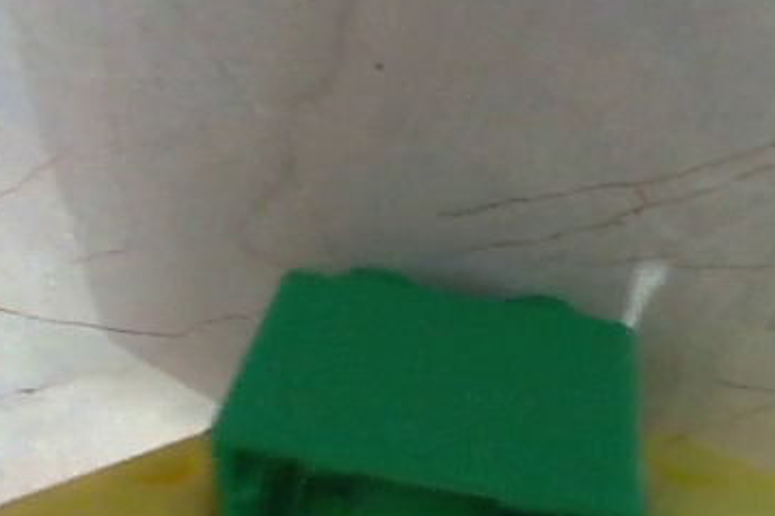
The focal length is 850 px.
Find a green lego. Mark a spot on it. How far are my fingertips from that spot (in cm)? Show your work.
Where the fingertips would meet: pixel (422, 469), depth ≈ 9.3 cm
Green lego: pixel (430, 480), depth ≈ 6.2 cm
Forward = object depth - fingertip depth = 6.2 - 9.3 = -3.1 cm
Right of the fingertips ≈ 0.0 cm
Down from the fingertips ≈ -1.1 cm
Distance = sqrt(forward^2 + right^2 + down^2) = sqrt((-3.1)^2 + 0.0^2 + (-1.1)^2) = 3.3 cm
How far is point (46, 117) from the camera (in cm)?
8.0
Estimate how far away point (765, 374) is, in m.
0.080
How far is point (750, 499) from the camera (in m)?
0.072
